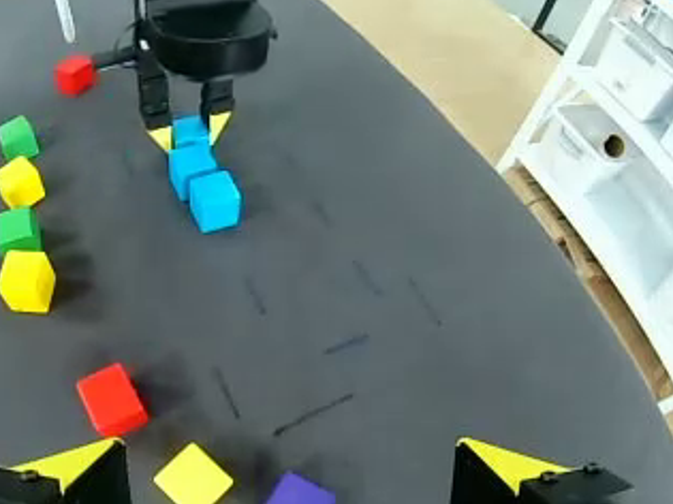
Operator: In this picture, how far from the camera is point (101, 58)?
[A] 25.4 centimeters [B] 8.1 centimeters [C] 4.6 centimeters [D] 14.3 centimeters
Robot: A
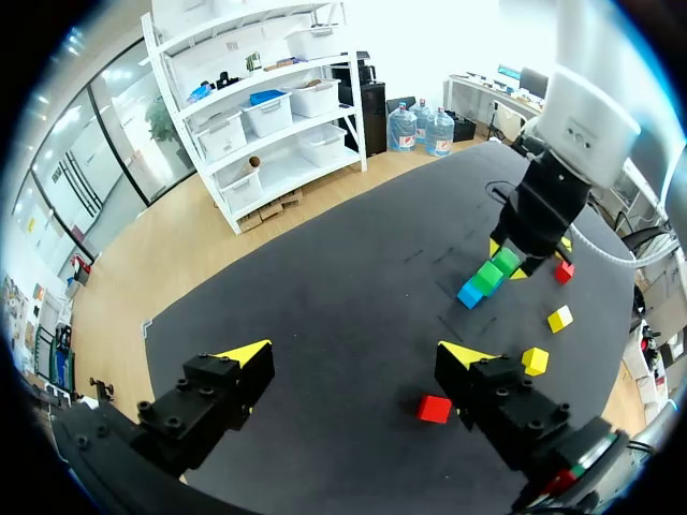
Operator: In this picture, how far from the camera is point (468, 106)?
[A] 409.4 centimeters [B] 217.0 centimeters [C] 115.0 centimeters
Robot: B
